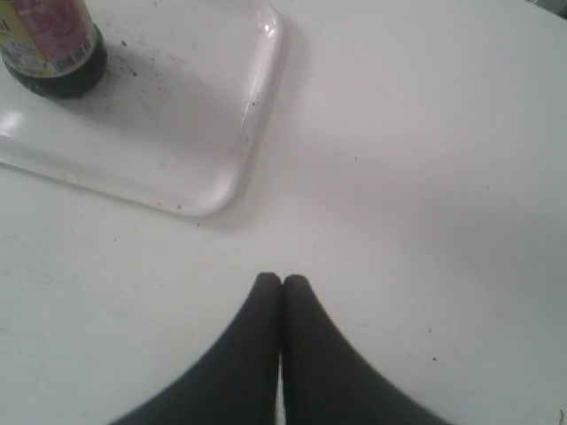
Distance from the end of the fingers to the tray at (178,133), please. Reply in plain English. The gap is 23.7 cm.
